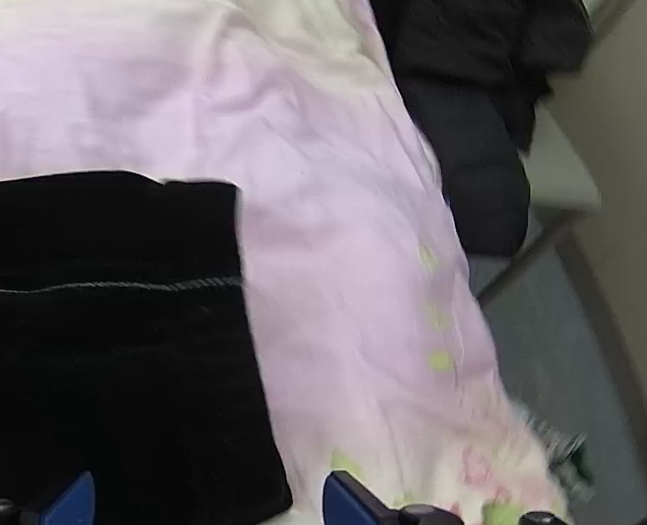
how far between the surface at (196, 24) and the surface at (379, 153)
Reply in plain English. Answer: Just about 15.3 centimetres.
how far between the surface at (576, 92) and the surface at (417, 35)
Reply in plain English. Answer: Just about 98.7 centimetres.
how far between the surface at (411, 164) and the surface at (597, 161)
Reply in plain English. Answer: Just about 119.3 centimetres.
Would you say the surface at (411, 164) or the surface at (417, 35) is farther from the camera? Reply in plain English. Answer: The surface at (417, 35) is more distant.
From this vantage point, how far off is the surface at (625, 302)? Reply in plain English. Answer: About 131.7 centimetres.
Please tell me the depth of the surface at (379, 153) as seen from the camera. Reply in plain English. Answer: Roughly 38.6 centimetres from the viewpoint.
